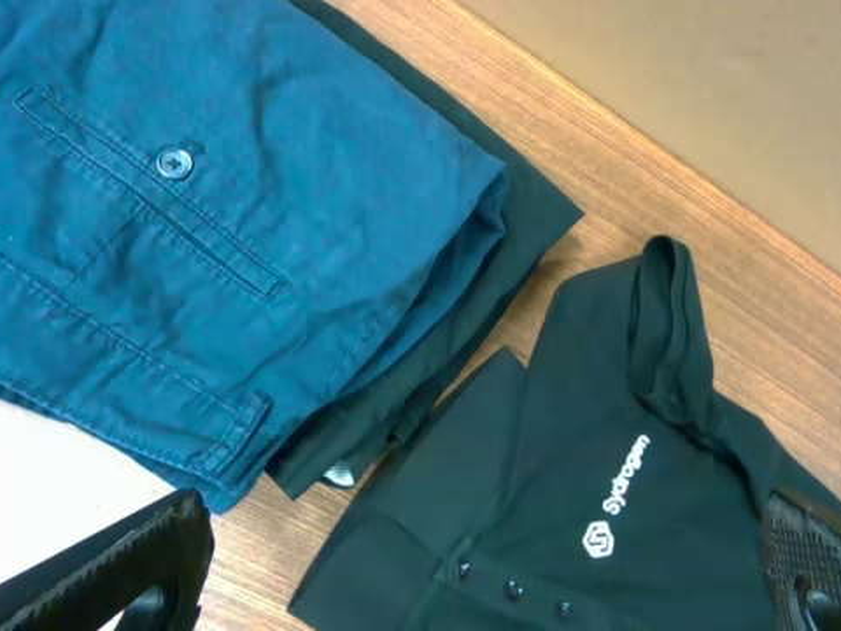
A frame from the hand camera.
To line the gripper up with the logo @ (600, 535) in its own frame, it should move 8 centimeters to the right and 24 centimeters down.
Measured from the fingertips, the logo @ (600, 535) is 33 centimeters away.
